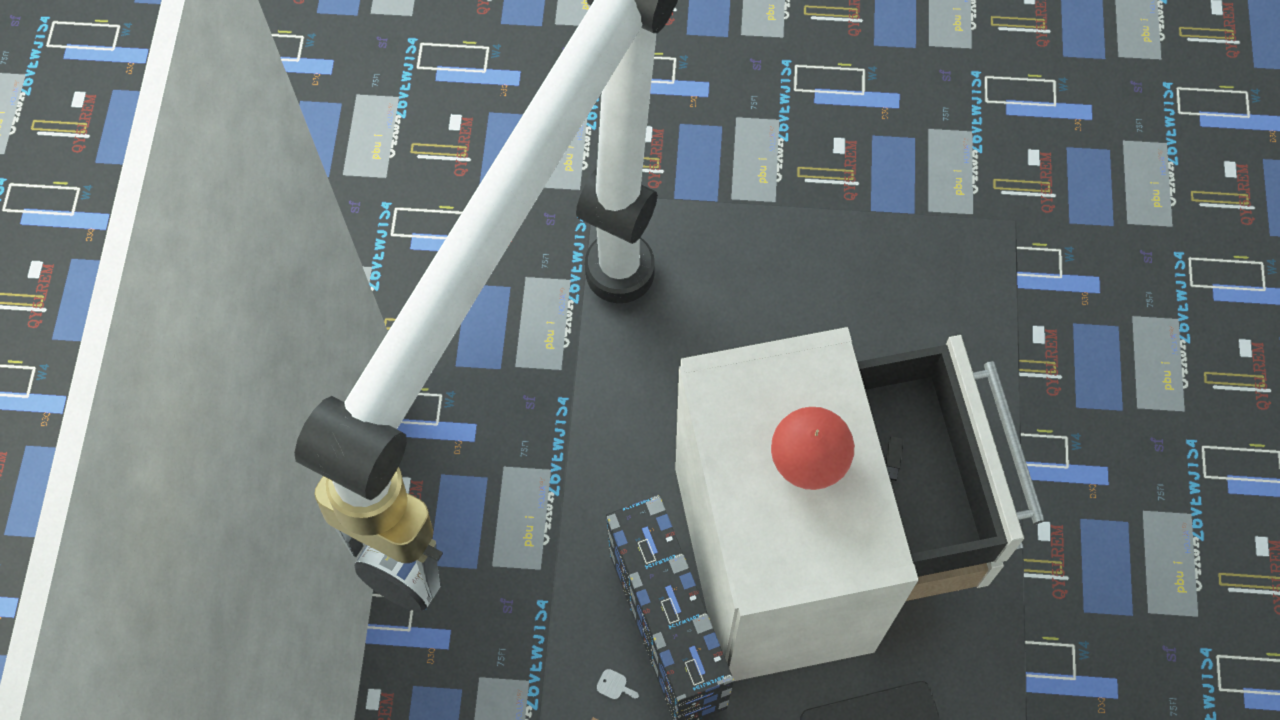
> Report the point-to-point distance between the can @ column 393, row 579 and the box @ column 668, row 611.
0.9 feet
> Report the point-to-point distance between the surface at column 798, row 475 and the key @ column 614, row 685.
1.3 feet
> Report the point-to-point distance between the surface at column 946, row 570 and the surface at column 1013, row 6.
5.3 feet
